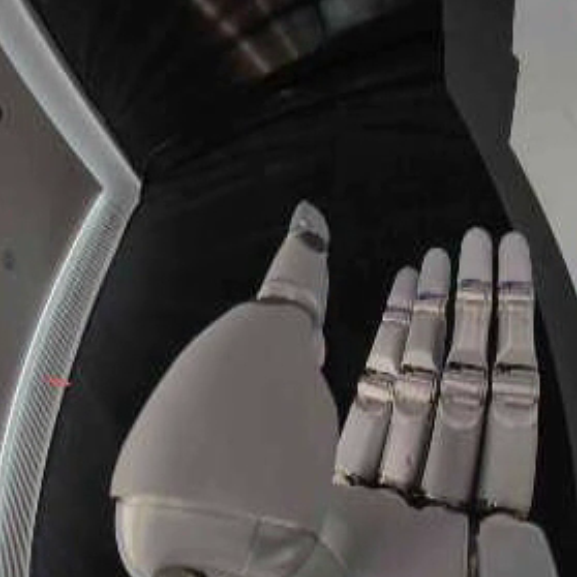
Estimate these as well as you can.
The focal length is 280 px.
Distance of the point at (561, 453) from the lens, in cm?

33.6

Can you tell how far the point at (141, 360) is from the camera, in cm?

92.2

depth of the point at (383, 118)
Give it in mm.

1009

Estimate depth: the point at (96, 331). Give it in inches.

44.9

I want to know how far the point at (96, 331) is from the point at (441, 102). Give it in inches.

66.3

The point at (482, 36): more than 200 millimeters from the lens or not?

yes

